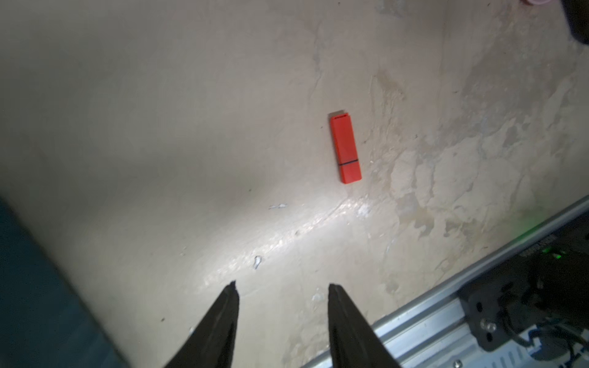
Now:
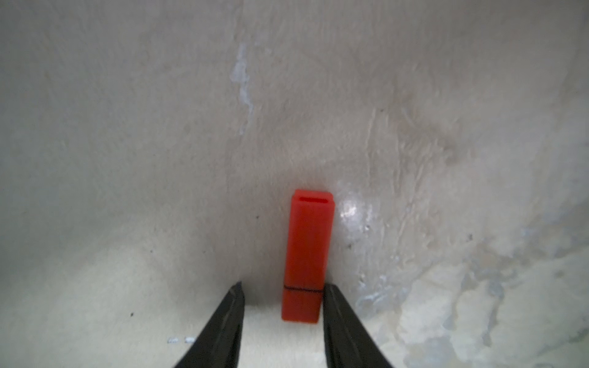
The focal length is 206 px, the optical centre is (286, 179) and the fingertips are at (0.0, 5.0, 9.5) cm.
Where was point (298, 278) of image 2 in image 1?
[344, 156]
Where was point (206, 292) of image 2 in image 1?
[293, 173]
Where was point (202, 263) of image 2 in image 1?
[293, 154]
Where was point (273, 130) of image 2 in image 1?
[329, 83]
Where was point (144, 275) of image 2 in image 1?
[259, 163]
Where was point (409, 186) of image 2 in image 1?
[388, 111]
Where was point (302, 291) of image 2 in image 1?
[350, 163]
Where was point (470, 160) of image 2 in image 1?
[411, 98]
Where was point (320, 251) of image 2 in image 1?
[352, 142]
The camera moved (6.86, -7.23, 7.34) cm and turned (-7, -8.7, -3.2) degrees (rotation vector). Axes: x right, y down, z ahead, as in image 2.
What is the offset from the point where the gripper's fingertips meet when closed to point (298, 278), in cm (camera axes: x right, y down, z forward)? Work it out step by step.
Same point in image 1: (344, 156)
Lens distortion: small
With the camera's turn undone = (344, 156) rotated by (7, 8.7, 3.2) degrees = (383, 132)
Parallax in y = 132 - 278 = -146 px
Pixels from centre = 132 - 179 = -47 px
Depth = (focal length * move down - pixels from centre * move ahead) / parallax = (206 * (-7.23) - (-47) * 7.34) / (-146) = (-1489.38 - (-344.98)) / (-146) = -1144.4 / (-146) = 7.8 cm
Right of the camera ~ 0.4 cm
Down from the camera ~ 3.5 cm
Offset = (right, down, depth) - fingertips = (0.4, 3.5, 7.8) - (0.0, 5.0, 9.5) = (0.4, -1.5, -1.7) cm
Between the fingers? no
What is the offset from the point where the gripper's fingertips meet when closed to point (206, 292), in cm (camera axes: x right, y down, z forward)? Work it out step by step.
Same point in image 1: (293, 173)
Lens distortion: small
With the camera's turn undone = (293, 173) rotated by (7, 8.7, 3.2) degrees = (326, 149)
Parallax in y = 149 - 292 = -143 px
Pixels from centre = 149 - 179 = -30 px
Depth = (focal length * move down - pixels from centre * move ahead) / parallax = (206 * (-7.23) - (-30) * 7.34) / (-143) = (-1489.38 - (-220.2)) / (-143) = -1269.18 / (-143) = 8.9 cm
Right of the camera ~ -3.5 cm
Down from the camera ~ 4.6 cm
Offset = (right, down, depth) - fingertips = (-3.5, 4.6, 8.9) - (0.0, 5.0, 9.5) = (-3.5, -0.4, -0.6) cm
Between the fingers? maybe
